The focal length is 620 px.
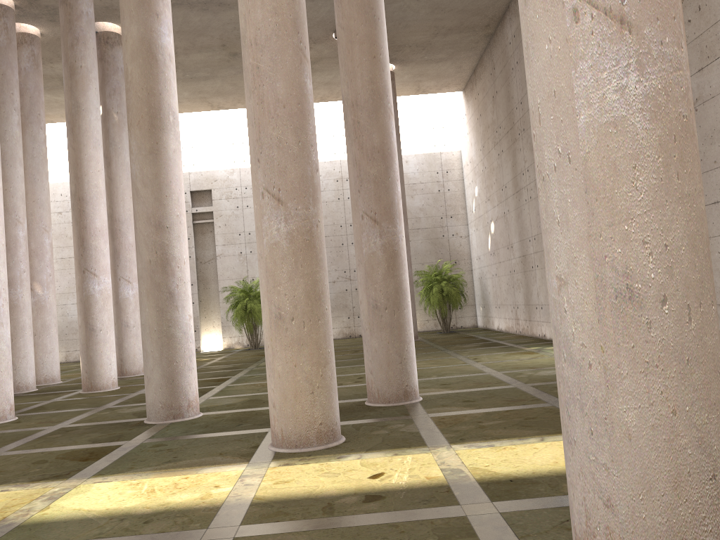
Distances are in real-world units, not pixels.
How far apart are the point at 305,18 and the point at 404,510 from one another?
557cm

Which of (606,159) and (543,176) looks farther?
(543,176)

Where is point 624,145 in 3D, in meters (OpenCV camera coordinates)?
(1.24, -0.58, 2.92)

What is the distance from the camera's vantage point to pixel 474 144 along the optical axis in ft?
85.8

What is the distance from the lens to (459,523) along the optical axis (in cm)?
423

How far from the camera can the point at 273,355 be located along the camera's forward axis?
6929 millimetres

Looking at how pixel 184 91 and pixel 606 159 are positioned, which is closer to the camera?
pixel 606 159

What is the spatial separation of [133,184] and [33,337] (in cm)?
1042

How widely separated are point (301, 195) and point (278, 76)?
136 centimetres

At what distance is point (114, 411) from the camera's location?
437 inches

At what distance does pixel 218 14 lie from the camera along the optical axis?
18.6 meters

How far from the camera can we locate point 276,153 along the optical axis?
22.8ft

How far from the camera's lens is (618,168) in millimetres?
2930

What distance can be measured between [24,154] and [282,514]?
17.0 m

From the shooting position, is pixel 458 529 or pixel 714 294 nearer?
pixel 714 294

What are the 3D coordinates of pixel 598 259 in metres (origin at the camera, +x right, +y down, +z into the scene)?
(1.14, -0.05, 2.97)

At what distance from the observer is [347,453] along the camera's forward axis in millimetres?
6477

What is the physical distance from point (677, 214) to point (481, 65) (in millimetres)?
22467

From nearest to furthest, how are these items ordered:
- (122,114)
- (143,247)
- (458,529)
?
(458,529)
(143,247)
(122,114)

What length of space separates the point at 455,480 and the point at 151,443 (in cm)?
441

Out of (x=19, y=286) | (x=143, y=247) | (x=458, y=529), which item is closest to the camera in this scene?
(x=458, y=529)

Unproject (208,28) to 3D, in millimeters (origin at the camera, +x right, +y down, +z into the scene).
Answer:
(-4734, -7546, 19482)

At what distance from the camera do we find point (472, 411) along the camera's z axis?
8217mm
